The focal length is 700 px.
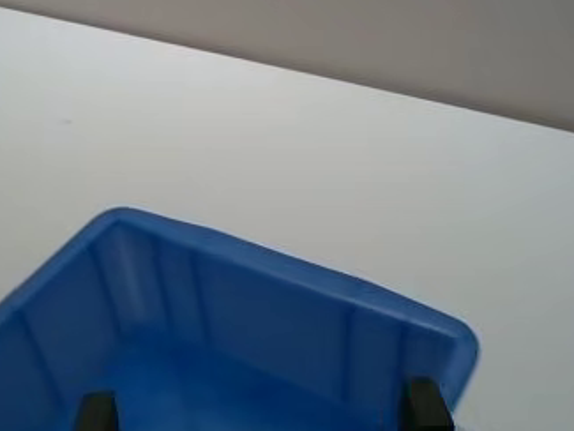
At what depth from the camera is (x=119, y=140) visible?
1.635 feet

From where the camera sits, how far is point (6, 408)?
11.17 inches

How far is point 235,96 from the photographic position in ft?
1.762

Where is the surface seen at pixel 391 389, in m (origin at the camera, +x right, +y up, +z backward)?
(0.043, -0.073, -0.294)

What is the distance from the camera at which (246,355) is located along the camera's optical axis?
1.086 feet

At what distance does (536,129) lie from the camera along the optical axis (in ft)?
1.597

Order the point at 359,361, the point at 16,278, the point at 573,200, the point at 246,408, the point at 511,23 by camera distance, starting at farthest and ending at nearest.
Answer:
the point at 511,23, the point at 573,200, the point at 16,278, the point at 246,408, the point at 359,361

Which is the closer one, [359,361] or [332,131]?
[359,361]

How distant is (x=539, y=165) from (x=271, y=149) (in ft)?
0.572

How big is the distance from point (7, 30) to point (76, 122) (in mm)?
196

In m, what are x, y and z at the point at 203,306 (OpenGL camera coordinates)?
(-0.039, -0.043, -0.325)

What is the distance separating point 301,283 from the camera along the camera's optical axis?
0.936 ft

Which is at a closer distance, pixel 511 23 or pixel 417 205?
pixel 417 205

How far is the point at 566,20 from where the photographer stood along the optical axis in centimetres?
45.1

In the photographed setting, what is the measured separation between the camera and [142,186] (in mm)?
455

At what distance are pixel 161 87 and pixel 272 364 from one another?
299 millimetres

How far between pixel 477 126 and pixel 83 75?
0.317 meters

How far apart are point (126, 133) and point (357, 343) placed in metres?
0.285

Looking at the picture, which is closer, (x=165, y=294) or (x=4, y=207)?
(x=165, y=294)

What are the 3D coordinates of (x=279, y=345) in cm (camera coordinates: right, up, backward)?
(-0.4, -5.9, -31.4)

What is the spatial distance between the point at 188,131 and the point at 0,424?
270mm

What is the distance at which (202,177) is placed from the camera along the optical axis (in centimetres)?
45.9

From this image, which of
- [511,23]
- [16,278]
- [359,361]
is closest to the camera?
[359,361]
